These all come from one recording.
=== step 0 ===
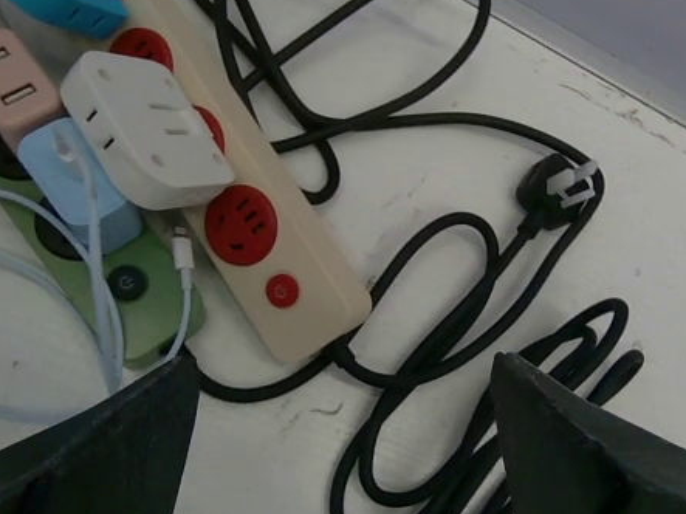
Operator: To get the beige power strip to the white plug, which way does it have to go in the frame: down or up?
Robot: up
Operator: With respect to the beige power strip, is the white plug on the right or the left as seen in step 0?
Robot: left
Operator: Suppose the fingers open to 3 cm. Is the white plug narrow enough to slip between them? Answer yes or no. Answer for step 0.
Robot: no
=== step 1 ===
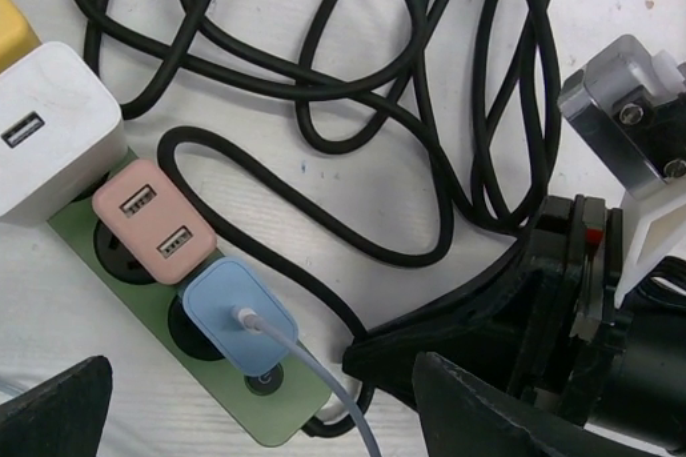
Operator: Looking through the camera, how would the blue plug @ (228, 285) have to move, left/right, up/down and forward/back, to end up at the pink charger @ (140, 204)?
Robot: left by 2.9 cm, then up by 2.8 cm, then back by 0.9 cm
